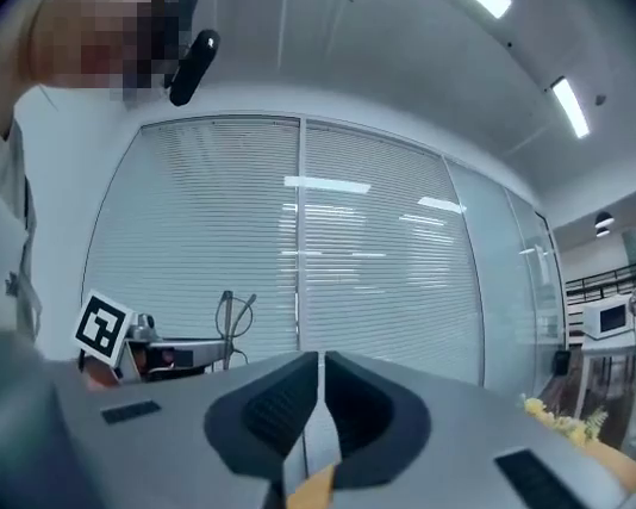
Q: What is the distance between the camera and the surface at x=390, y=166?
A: Along the camera's viewing axis, the surface at x=390, y=166 is 100.0 cm out.
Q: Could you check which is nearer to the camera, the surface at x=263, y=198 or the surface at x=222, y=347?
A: Between the surface at x=263, y=198 and the surface at x=222, y=347, the one that comes first in depth is the surface at x=222, y=347.
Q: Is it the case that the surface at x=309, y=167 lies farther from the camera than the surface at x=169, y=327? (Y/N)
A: Y
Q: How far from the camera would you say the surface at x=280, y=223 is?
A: From the viewpoint of this photo, the surface at x=280, y=223 is 74.9 cm away.
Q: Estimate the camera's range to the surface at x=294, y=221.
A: The distance between the lens and the surface at x=294, y=221 is 76.5 cm.
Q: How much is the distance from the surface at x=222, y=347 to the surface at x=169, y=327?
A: A string stretched from the surface at x=222, y=347 to the surface at x=169, y=327 would measure 57.8 cm.
